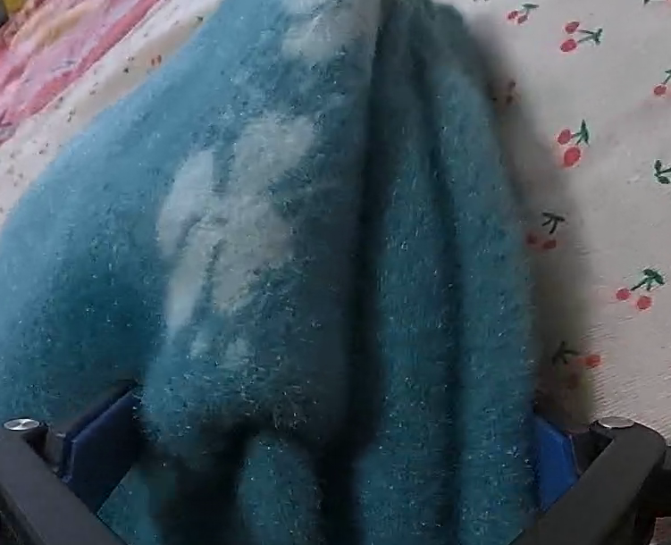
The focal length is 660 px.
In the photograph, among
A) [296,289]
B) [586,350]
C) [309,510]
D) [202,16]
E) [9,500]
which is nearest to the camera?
[9,500]

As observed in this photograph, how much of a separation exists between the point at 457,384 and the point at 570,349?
39 mm

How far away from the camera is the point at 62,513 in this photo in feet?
0.224

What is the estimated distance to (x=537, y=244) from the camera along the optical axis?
0.574ft

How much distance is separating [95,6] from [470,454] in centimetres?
68.6

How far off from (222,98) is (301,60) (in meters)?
0.022

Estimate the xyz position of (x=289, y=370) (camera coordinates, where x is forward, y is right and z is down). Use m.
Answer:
(0.111, -0.008, 0.016)

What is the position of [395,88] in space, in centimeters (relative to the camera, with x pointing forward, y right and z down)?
(16.6, 1.6, -4.7)

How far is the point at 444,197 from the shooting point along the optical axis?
153 mm

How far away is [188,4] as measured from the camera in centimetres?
46.2

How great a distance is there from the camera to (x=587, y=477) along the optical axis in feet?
0.255

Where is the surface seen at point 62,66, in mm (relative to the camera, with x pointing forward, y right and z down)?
(625, -283, -210)

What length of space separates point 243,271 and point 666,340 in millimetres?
94

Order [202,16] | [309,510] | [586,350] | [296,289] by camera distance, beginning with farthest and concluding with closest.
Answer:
[202,16] > [586,350] > [296,289] > [309,510]

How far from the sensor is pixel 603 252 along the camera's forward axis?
16.0cm

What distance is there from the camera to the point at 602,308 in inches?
5.98

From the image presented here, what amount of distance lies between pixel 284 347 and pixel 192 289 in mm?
28

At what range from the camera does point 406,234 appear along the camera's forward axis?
14.1 centimetres

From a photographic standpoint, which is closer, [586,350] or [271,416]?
[271,416]

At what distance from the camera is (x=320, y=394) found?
0.374 feet

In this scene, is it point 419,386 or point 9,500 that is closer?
point 9,500

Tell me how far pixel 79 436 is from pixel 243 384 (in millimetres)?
27

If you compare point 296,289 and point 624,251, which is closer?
point 296,289
